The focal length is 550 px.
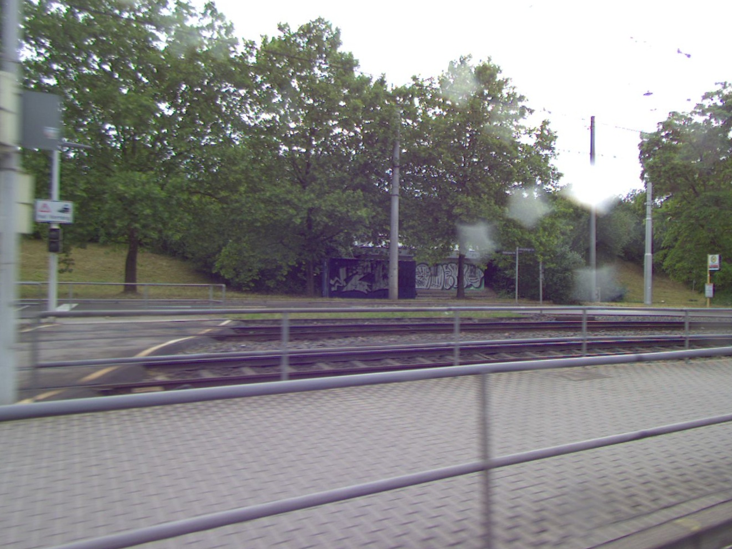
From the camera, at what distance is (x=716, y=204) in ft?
123

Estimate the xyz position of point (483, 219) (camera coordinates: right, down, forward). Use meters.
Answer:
(6.56, -2.94, 30.39)

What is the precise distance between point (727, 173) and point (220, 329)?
4098 cm

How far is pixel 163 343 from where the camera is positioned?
9.41m

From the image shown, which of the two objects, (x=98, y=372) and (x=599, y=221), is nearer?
(x=98, y=372)

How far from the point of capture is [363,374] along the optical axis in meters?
8.05

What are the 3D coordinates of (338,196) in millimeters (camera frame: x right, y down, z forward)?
(-1337, -3648, 26812)

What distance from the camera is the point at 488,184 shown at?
3336 cm

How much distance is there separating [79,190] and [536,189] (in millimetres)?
25971

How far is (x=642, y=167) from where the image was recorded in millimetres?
41841

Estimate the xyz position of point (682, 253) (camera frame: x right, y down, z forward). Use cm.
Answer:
(2367, -152, 4039)

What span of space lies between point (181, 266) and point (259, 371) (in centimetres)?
3744

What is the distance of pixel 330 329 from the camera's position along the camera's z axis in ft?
43.8

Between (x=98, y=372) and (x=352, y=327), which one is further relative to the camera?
(x=352, y=327)

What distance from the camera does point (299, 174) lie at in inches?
1354

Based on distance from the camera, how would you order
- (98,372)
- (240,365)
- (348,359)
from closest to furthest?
(98,372) < (240,365) < (348,359)

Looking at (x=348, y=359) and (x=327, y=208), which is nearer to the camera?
(x=348, y=359)

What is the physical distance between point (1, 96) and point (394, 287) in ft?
84.9

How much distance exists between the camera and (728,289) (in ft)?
130

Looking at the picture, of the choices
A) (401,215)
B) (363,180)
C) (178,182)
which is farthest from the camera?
(401,215)

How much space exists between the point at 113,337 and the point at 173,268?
109 ft

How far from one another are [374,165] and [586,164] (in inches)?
556

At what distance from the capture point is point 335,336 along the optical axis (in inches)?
469
